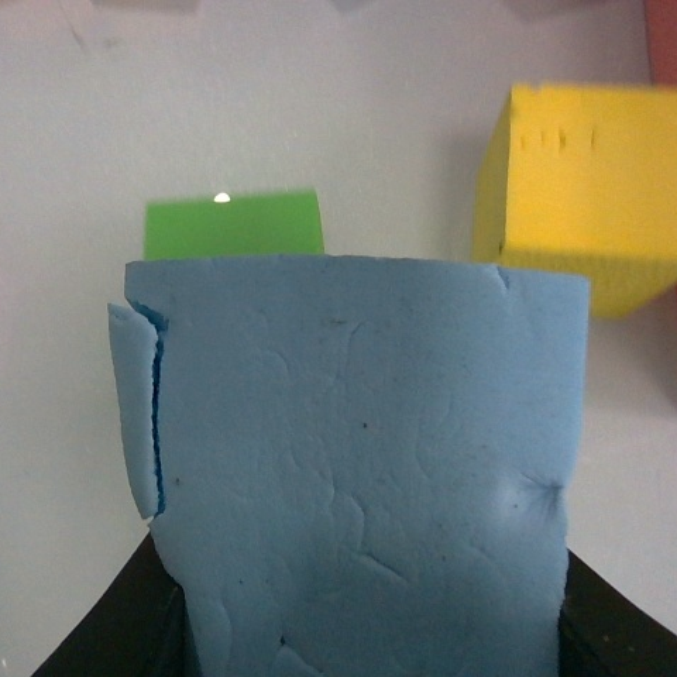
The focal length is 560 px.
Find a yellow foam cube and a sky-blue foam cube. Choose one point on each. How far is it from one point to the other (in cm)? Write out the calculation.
Yellow foam cube: at (593, 191), depth ≈ 18.0 cm
Sky-blue foam cube: at (360, 452), depth ≈ 6.7 cm
Difference in the image plane ≈ 11.4 cm
Depth difference = 18.0 - 6.7 = 11.3 cm
Total distance = √(difference in the image plane² + depth difference²) = √(11.4² + 11.3²) = 16.1 cm
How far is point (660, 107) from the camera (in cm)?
18.3
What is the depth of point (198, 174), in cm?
27.6
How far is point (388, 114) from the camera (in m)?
0.27
